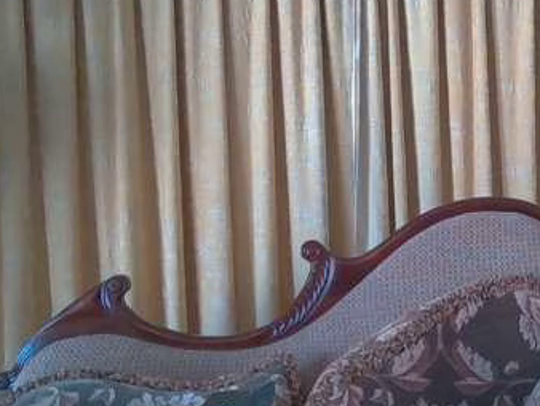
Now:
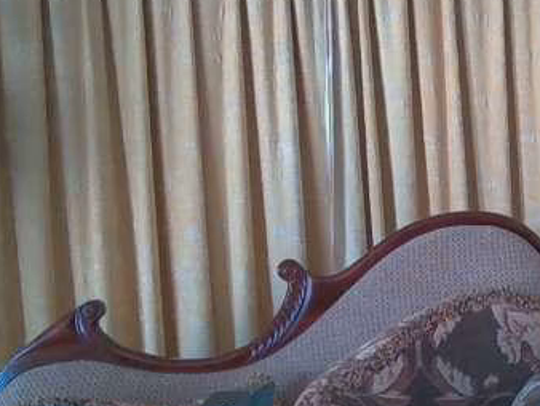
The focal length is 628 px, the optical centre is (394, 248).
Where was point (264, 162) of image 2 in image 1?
[289, 144]
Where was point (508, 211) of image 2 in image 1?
[533, 199]
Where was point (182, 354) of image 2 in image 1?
[205, 331]
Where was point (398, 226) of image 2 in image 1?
[421, 210]
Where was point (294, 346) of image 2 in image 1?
[315, 326]
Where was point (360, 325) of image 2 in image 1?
[381, 307]
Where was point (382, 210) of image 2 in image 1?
[406, 194]
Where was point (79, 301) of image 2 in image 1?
[104, 275]
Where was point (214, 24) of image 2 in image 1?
[243, 5]
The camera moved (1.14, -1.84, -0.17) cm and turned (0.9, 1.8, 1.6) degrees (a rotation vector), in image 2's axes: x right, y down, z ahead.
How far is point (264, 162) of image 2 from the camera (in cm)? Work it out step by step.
Match in image 1: (289, 144)
Lens distortion: small
Corrected for the turn = (289, 144) rotated by (-0.9, -1.8, -1.6) degrees = (266, 157)
Parallax in y = 157 - 162 = -5 px, too small to triangulate
Depth ≈ 230.5 cm
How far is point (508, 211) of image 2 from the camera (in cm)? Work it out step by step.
Match in image 1: (533, 199)
Lens distortion: small
Corrected for the turn = (533, 199) rotated by (-0.9, -1.8, -1.6) degrees = (511, 206)
Parallax in y = 206 - 211 = -5 px, too small to triangulate
Depth ≈ 244.3 cm
